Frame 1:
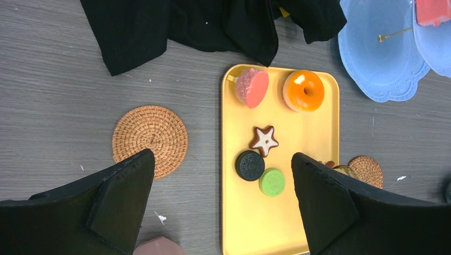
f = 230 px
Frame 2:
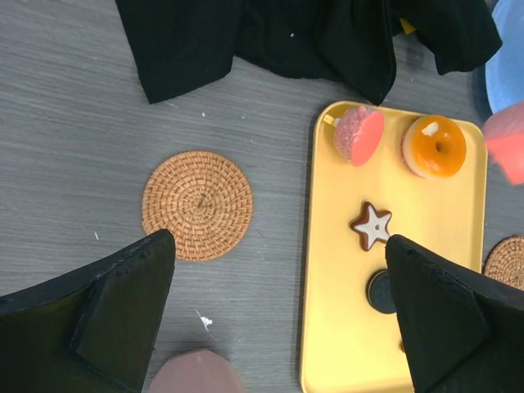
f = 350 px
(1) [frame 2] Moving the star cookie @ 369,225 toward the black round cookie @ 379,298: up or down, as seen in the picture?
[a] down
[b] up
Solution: a
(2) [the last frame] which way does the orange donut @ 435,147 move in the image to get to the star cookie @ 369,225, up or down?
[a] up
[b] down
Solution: b
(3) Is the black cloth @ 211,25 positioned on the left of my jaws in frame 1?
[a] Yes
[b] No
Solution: a
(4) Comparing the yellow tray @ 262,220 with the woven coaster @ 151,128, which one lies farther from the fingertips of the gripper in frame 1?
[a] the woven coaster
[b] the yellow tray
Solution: b
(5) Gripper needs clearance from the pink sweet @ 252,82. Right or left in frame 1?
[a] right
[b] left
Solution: b
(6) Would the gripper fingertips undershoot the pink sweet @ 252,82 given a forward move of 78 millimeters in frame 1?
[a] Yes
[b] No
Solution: a
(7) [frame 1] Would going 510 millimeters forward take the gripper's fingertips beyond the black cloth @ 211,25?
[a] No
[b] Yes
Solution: b
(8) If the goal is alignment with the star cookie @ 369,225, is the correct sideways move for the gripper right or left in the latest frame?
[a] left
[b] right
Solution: b
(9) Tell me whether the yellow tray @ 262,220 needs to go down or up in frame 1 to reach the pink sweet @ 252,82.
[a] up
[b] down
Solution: a
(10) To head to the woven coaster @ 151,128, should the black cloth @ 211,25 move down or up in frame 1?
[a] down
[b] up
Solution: a
